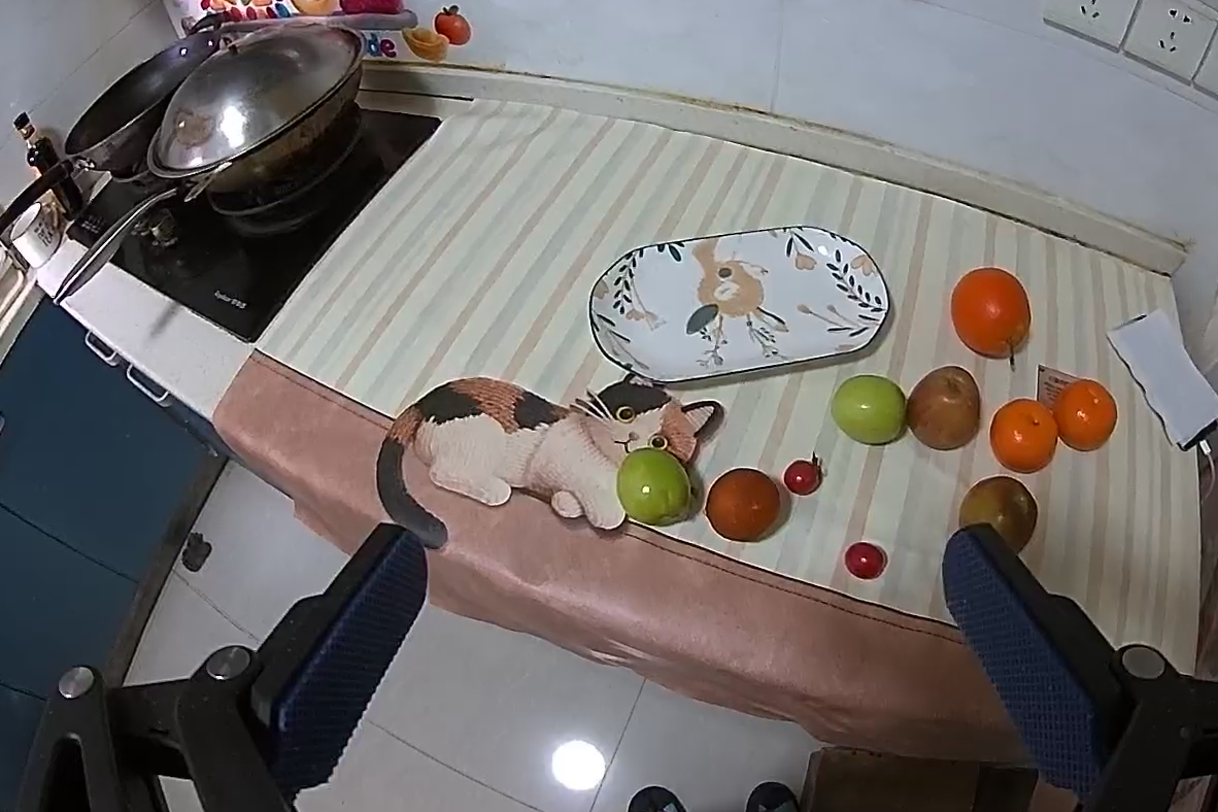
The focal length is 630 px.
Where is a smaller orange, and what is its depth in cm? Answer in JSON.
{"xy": [1023, 427], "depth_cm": 46.8}
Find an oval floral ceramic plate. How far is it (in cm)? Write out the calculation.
Location: (714, 306)
Endpoints: (590, 323), (883, 282)
Size in the image = √((883 - 590)² + (323 - 282)²) = 296 px
Real size ≈ 27.8 cm
Distance from the camera = focal length × real size / size in the image = 630 × 27.8 / 296 = 59.2 cm
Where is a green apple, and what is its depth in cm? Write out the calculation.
Location: (869, 404)
Endpoints: (831, 409), (906, 409)
Size in the image = 906 - 831 = 75 px
Real size ≈ 6.2 cm
Distance from the camera = focal length × real size / size in the image = 630 × 6.2 / 75 = 52.1 cm
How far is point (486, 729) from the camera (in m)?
1.014
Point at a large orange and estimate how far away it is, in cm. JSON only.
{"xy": [988, 301], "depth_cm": 52.5}
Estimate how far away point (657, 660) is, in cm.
45.5
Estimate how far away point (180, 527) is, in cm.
116.4
